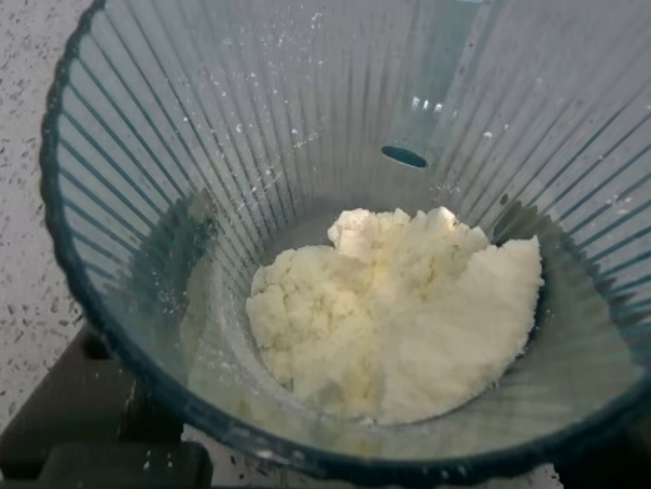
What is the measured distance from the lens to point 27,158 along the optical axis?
0.702 ft

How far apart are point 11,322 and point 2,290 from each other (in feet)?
0.05

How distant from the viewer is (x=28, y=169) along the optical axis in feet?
0.69

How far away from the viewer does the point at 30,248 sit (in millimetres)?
192

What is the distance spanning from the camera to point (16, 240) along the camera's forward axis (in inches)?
7.66

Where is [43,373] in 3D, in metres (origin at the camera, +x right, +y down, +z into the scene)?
(-0.101, 0.046, 0.168)

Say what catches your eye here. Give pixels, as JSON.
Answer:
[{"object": "cup", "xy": [217, 118]}]

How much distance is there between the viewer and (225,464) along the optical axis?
146 mm

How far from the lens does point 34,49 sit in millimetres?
247

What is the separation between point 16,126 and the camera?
8.81 inches

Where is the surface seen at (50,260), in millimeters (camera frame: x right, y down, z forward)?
(-111, 7, 188)

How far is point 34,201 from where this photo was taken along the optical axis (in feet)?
0.66
